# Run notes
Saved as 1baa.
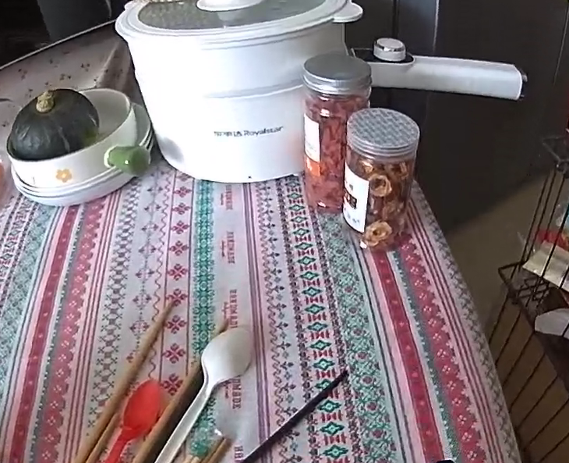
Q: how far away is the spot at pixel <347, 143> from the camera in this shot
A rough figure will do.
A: 416 millimeters
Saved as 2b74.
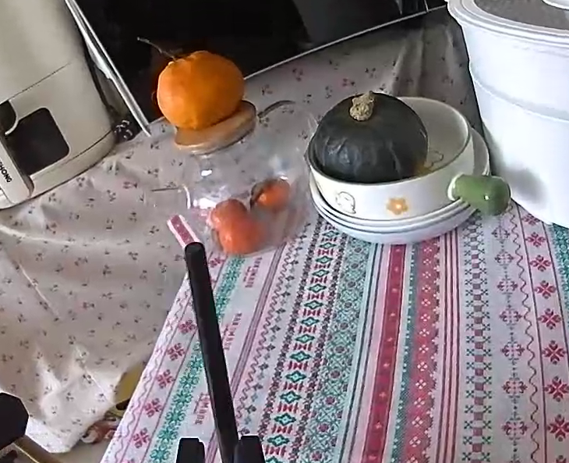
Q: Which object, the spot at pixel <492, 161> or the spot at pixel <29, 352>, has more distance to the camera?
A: The spot at pixel <29, 352>
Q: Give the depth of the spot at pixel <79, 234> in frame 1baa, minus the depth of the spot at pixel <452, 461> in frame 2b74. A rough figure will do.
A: 206 millimeters
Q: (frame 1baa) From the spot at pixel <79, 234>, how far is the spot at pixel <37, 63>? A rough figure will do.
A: 327 millimeters
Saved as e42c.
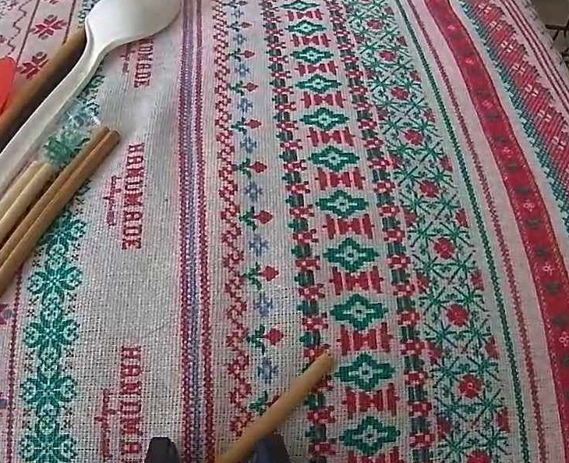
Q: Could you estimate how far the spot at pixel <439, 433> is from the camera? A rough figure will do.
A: 120 millimeters
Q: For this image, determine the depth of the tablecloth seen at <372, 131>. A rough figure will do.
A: 167 millimeters
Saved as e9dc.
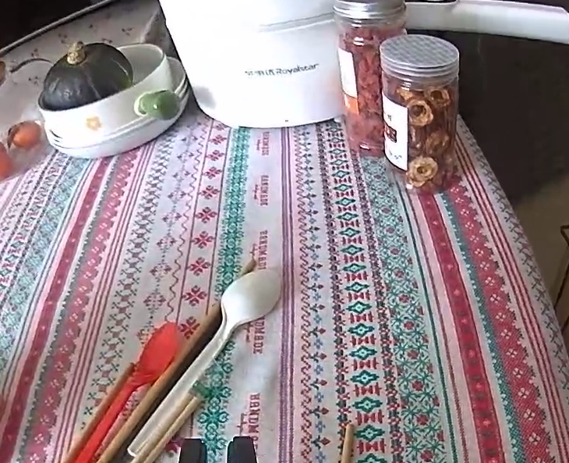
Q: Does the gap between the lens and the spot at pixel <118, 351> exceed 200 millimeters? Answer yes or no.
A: Yes
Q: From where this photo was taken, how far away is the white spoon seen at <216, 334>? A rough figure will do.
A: 310 millimeters
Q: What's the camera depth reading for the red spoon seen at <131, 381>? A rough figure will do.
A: 282 millimeters
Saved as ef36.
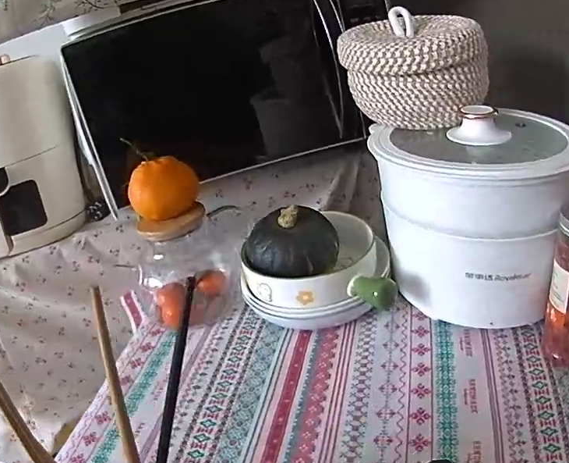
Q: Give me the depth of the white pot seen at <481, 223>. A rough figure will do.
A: 393 millimeters
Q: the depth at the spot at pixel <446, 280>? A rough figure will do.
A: 440 millimeters
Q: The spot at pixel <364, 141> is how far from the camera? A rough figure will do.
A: 741 millimeters
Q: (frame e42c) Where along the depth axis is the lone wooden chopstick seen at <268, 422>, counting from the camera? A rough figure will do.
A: 119 millimeters
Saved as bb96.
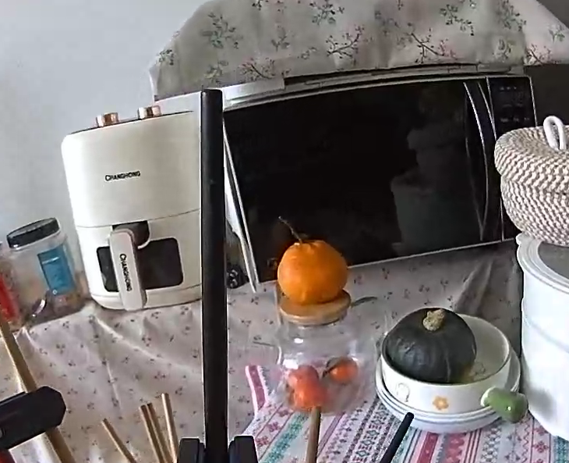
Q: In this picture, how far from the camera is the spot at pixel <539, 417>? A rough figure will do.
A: 436 millimeters
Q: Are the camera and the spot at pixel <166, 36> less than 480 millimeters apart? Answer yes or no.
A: No
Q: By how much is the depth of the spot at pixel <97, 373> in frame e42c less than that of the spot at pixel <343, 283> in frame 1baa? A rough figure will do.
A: 283 millimeters
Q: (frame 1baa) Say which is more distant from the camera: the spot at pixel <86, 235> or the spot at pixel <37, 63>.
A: The spot at pixel <37, 63>
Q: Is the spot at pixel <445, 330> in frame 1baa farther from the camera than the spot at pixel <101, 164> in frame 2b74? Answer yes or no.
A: No
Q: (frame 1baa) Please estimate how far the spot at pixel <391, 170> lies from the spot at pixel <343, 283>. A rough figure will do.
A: 104 millimeters
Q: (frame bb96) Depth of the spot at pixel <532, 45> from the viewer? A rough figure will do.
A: 558 millimeters
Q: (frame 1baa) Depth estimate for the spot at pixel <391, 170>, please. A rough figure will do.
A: 374 millimeters
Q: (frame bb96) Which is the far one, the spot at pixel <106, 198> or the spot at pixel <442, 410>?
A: The spot at pixel <106, 198>
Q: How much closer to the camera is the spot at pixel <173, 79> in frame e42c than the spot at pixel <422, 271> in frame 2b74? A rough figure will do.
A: 210 millimeters
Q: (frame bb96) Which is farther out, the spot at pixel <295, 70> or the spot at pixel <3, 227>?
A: The spot at pixel <3, 227>
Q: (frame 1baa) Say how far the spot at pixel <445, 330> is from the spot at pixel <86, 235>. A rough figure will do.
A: 353 millimeters
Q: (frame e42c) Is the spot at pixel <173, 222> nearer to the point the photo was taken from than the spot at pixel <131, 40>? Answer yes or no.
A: Yes
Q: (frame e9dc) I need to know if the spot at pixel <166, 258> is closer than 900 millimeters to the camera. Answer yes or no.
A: Yes
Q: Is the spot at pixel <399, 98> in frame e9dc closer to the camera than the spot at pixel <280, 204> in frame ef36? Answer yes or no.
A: Yes
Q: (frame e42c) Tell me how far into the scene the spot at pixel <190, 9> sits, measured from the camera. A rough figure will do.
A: 198 millimeters
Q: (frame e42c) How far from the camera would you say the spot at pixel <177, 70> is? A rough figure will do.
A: 177 millimeters
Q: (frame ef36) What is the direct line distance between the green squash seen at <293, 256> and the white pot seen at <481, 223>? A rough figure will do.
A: 190 millimeters
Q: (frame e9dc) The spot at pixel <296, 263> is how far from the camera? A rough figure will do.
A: 347 millimeters
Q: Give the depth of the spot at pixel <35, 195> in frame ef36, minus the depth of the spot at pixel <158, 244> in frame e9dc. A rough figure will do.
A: 244 millimeters
